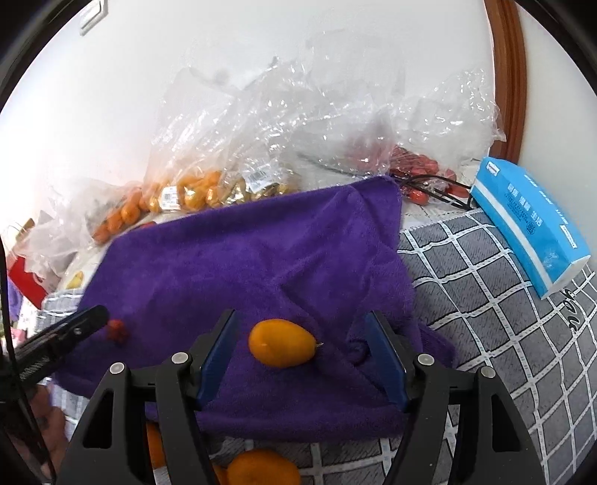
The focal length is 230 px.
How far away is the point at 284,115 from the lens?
0.235 meters

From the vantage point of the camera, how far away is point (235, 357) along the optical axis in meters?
0.150

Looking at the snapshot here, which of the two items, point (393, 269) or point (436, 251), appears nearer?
point (393, 269)

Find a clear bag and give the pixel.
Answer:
(422, 168)

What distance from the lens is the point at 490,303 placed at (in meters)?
0.138

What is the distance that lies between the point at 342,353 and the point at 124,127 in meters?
0.515

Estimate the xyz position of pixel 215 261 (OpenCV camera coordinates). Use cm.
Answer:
(-9.0, 0.8, 22.4)

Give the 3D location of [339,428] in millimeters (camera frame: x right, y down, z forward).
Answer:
(18, 83, 86)

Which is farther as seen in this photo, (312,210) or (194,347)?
(312,210)

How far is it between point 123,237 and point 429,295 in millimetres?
357

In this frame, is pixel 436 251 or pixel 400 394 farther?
pixel 436 251

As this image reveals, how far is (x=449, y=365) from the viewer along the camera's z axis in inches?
4.51

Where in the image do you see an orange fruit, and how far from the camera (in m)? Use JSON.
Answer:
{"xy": [282, 347], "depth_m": 0.128}

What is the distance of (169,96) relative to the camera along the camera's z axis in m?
0.227

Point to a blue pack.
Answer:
(530, 224)

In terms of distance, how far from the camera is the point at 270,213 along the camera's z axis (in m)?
0.235

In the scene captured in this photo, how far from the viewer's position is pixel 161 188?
32.5 centimetres

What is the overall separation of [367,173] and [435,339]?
0.198 metres

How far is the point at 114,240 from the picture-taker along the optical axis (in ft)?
0.788

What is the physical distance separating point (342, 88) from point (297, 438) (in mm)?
275
